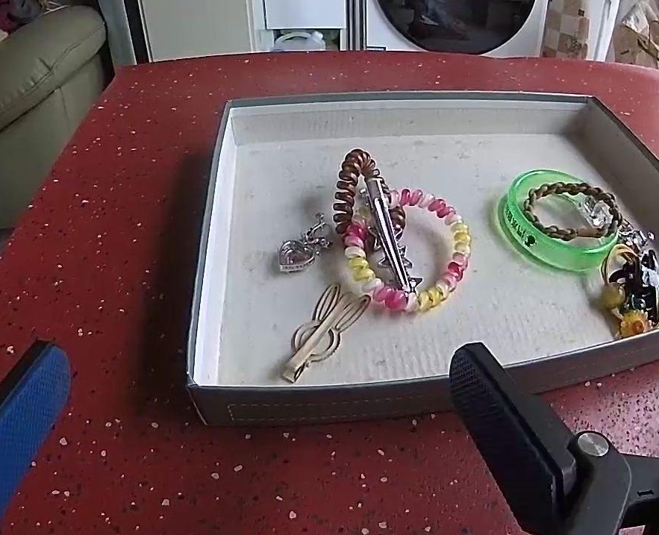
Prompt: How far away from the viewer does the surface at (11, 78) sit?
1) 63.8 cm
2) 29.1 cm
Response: 1

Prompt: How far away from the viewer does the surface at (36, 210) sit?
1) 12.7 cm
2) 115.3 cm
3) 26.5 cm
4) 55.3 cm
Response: 3

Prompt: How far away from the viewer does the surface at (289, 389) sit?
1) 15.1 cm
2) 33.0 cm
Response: 1

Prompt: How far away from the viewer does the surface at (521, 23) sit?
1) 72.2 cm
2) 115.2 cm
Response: 2

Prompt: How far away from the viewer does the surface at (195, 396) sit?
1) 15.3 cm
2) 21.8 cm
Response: 1

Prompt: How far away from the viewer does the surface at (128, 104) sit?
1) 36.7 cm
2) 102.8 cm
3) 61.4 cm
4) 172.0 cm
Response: 1

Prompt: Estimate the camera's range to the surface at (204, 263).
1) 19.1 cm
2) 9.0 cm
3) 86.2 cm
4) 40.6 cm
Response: 1

